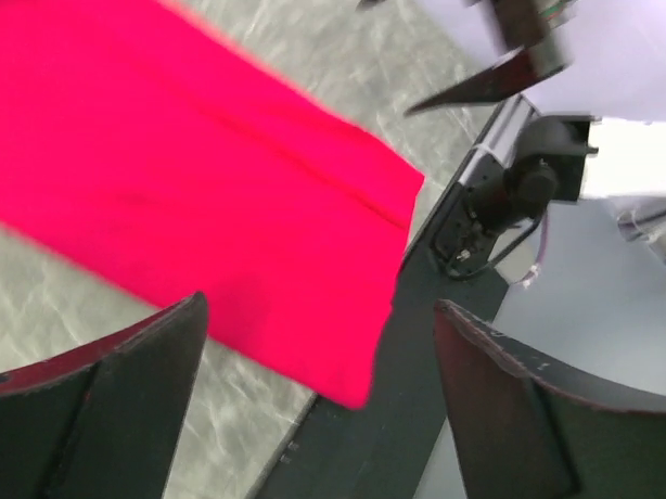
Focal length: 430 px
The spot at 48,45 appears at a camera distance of 34cm.
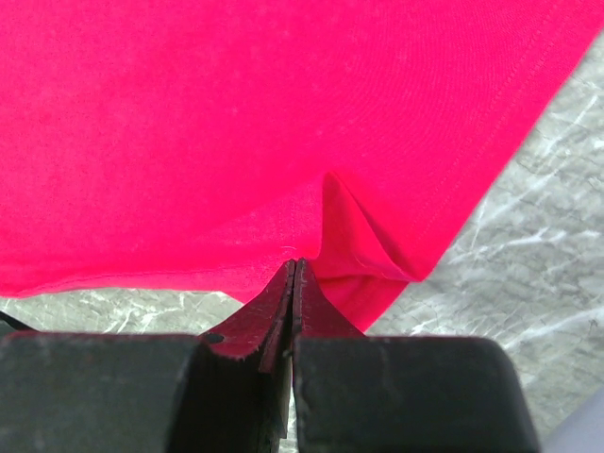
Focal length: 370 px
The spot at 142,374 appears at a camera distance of 3cm.
